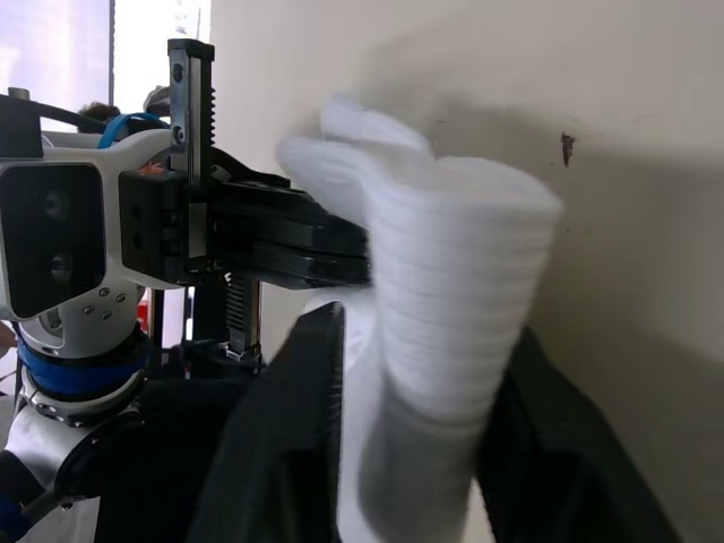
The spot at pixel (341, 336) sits 3 inches from the camera.
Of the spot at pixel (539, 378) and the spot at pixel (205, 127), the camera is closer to the spot at pixel (539, 378).
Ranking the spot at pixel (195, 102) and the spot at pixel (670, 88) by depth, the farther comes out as the spot at pixel (195, 102).
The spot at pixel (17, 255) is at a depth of 5 inches.
